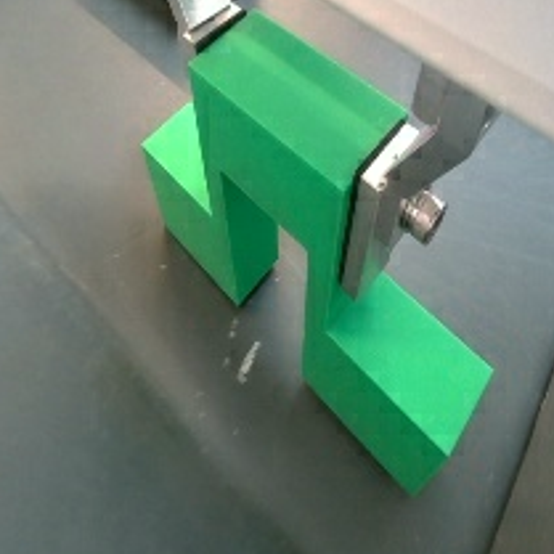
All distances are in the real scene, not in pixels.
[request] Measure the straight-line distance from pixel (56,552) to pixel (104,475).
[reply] 2.3 cm
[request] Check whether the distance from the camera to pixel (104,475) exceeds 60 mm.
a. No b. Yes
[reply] b
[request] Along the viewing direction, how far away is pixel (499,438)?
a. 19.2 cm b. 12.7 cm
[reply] a
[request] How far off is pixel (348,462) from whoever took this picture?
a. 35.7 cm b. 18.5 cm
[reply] b
